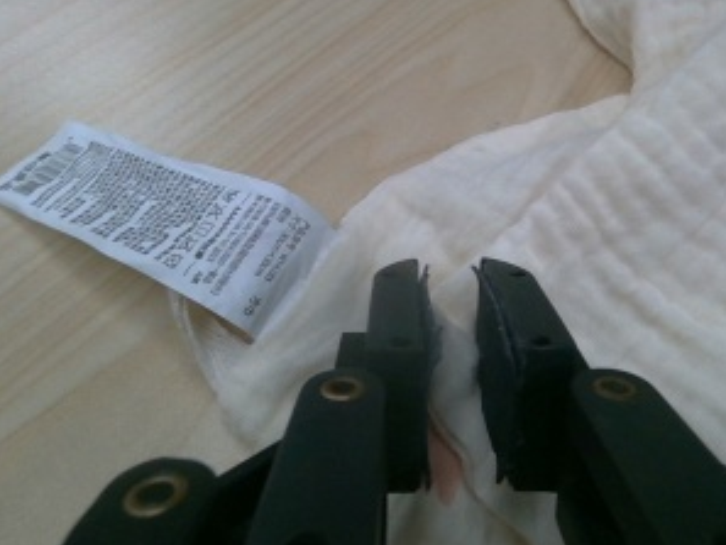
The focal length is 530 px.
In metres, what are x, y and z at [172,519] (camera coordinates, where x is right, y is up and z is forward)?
(-0.019, -0.025, 0.055)

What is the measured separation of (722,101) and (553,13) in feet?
0.208

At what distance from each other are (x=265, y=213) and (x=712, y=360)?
9.2cm

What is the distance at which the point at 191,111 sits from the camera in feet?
0.504

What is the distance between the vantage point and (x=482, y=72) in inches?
6.24

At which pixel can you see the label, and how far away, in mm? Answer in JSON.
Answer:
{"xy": [162, 218], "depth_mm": 134}

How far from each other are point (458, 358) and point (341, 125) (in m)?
0.082

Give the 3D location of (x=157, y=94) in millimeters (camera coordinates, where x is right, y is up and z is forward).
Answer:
(-59, 52, 158)

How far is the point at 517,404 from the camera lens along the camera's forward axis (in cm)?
7.4

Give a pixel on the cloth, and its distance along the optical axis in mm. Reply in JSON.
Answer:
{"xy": [710, 223], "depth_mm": 114}

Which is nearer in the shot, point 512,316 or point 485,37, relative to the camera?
point 512,316

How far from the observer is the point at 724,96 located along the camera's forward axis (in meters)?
0.137

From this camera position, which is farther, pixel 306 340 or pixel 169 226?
pixel 169 226

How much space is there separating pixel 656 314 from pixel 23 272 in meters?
0.140

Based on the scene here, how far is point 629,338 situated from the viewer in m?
0.096

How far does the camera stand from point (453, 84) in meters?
0.156

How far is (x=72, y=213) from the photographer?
0.450ft

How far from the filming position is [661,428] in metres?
0.060

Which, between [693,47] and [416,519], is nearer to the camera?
[416,519]
